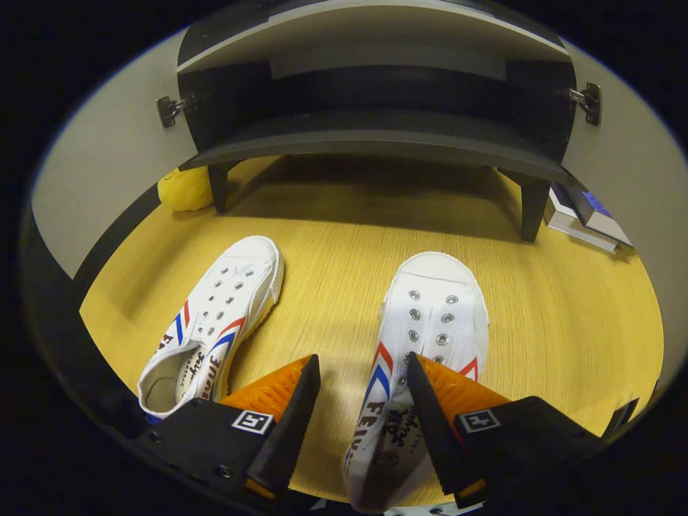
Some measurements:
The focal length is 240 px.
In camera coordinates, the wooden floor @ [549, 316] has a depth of 154 mm.
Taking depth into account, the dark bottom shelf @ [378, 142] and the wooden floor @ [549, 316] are 254 mm apart.
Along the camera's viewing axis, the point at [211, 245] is 275 mm out.
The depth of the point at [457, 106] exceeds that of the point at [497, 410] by 236 mm.
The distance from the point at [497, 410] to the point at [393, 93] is 484 mm.
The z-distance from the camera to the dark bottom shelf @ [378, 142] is 171 mm.
